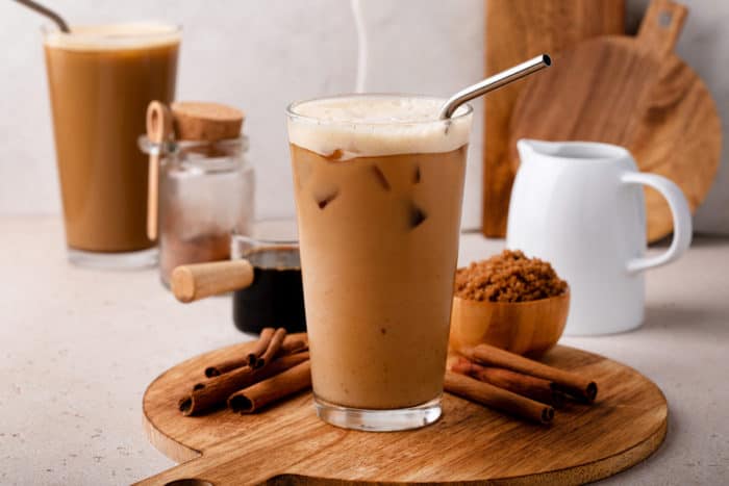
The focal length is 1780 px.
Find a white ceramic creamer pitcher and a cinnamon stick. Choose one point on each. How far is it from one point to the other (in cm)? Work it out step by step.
White ceramic creamer pitcher: pixel (592, 227), depth ≈ 96.3 cm
Cinnamon stick: pixel (534, 371), depth ≈ 85.8 cm
Offset in the image plane ≈ 8.1 cm
Depth offset = 96.3 - 85.8 = 10.5 cm
Distance = √(offset in the image plane² + depth offset²) = √(8.1² + 10.5²) = 13.3 cm
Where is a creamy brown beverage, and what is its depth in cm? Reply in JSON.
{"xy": [379, 251], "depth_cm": 78.6}
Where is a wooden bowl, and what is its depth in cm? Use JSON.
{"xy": [509, 324], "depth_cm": 89.6}
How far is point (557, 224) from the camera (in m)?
0.97
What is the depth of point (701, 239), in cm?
117.2
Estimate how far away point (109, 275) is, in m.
1.09
